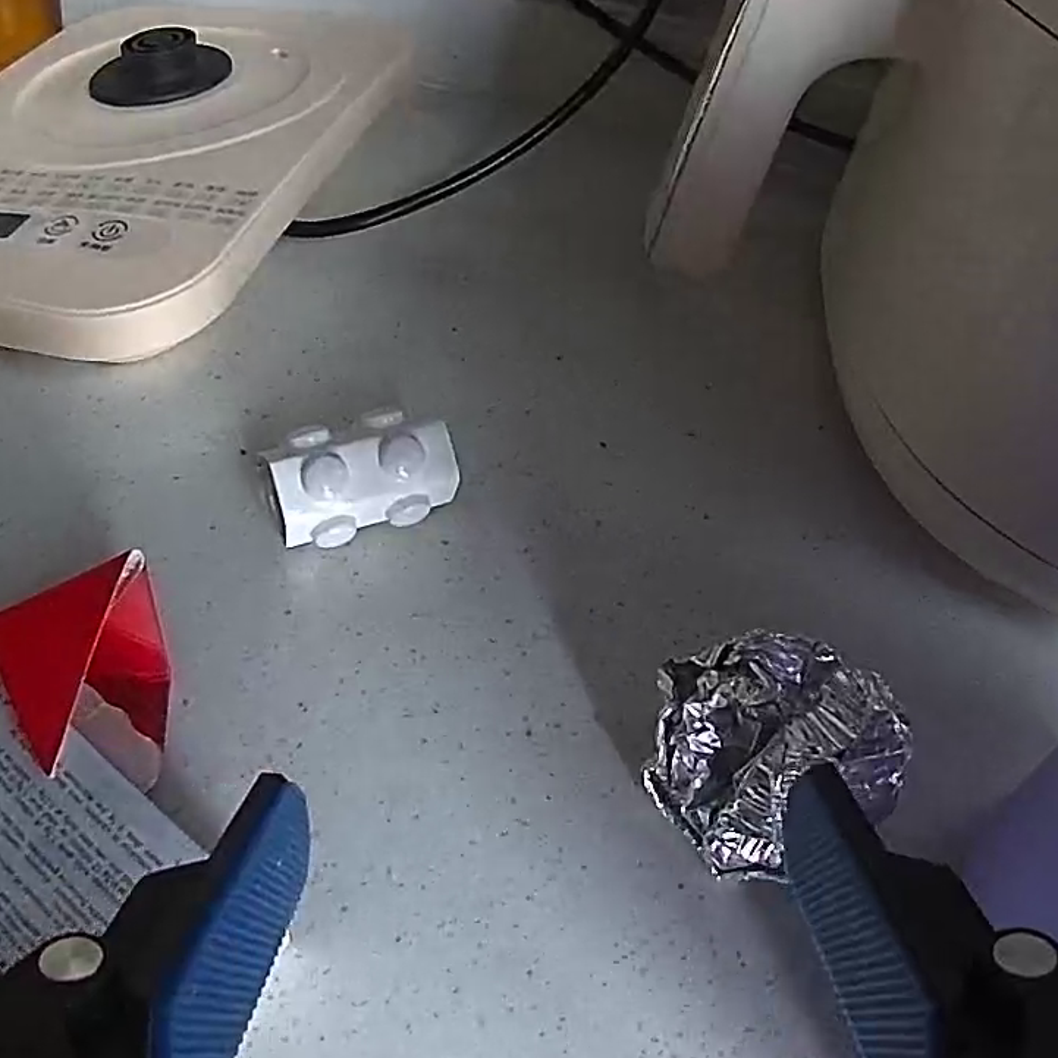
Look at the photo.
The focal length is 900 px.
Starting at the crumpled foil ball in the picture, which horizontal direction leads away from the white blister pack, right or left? right
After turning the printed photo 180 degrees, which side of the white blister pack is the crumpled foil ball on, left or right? left
